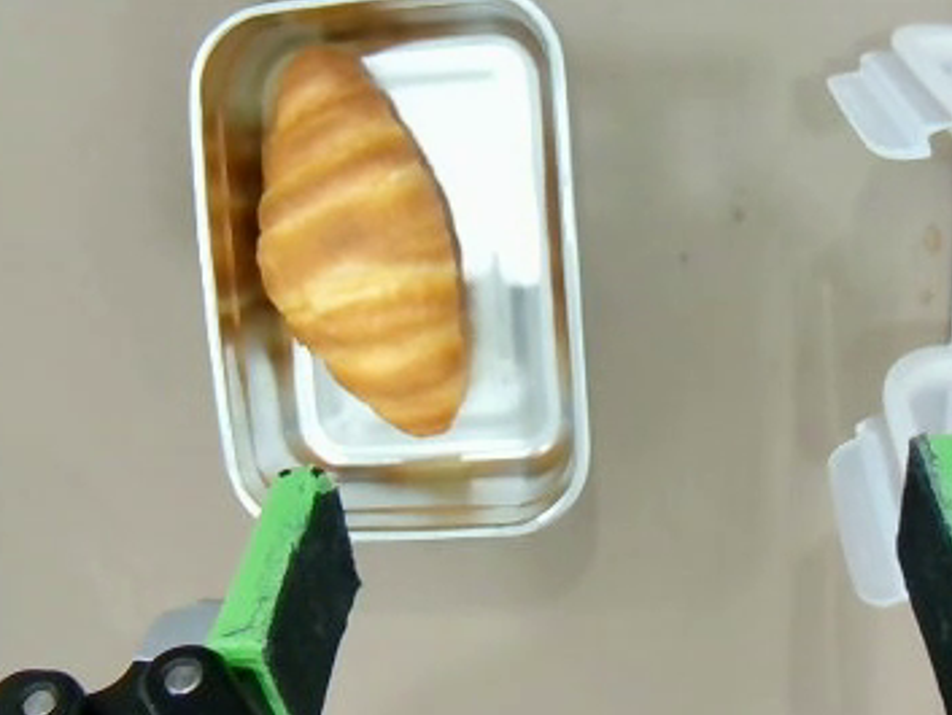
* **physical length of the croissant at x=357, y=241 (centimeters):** 13.1
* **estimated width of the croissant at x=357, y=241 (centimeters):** 7.1
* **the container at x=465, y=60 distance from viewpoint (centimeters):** 36.3
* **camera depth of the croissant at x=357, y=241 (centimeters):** 32.3
